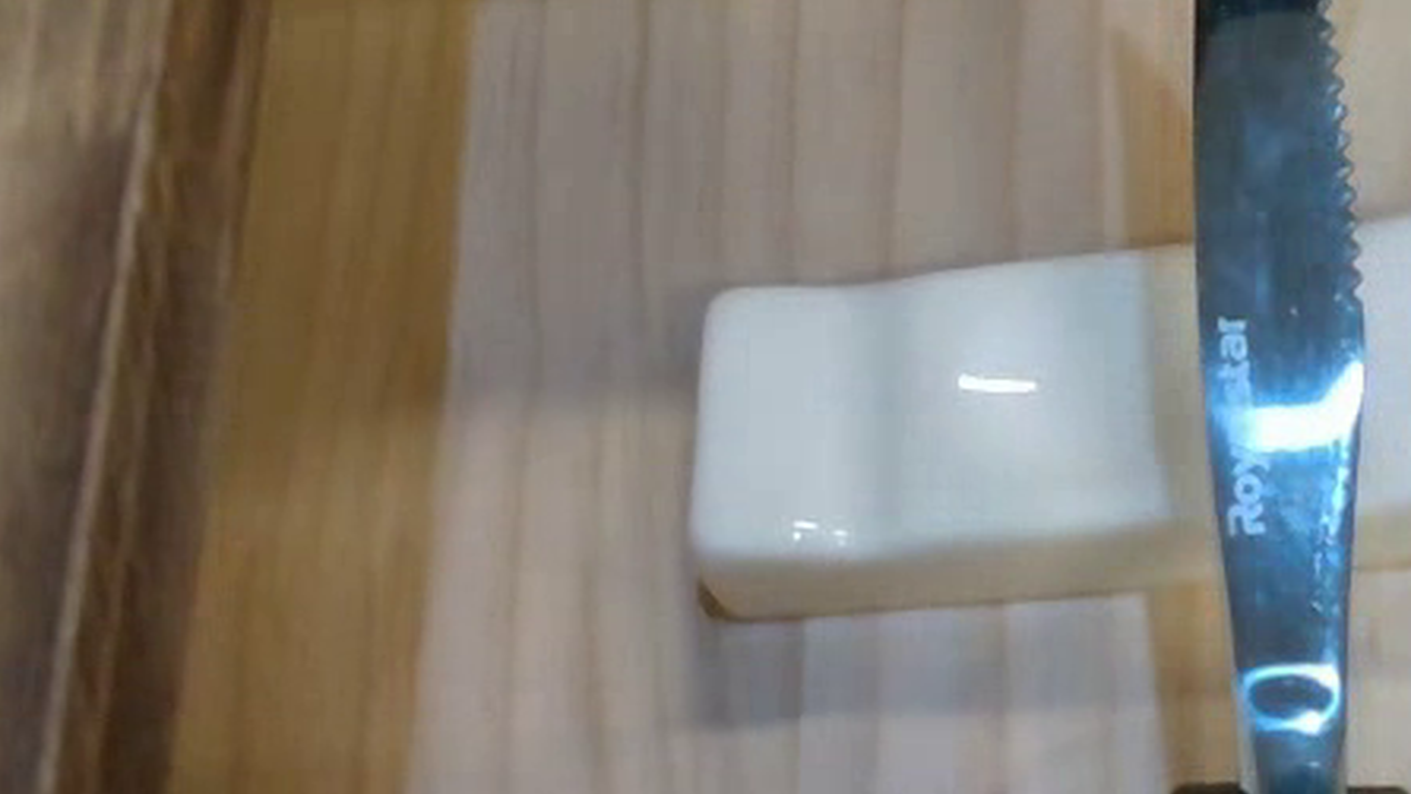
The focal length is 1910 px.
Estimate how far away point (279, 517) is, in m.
0.282
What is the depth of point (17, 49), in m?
0.176
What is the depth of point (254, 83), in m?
0.186
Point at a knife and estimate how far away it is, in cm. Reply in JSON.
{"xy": [1276, 283], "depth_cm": 18.0}
